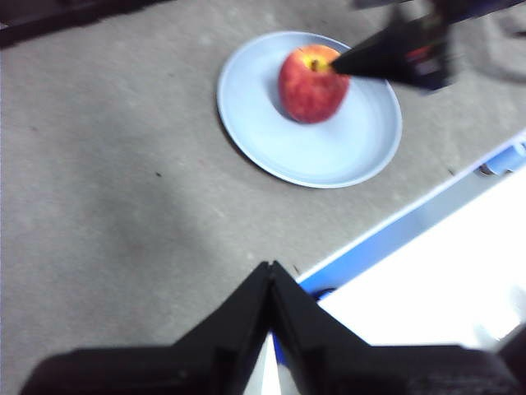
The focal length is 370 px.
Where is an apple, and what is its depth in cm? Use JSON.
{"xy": [313, 90], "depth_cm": 36.0}
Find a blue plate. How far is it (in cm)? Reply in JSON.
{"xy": [337, 152], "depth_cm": 39.9}
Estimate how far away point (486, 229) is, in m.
0.392
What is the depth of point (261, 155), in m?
0.377
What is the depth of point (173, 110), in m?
0.389
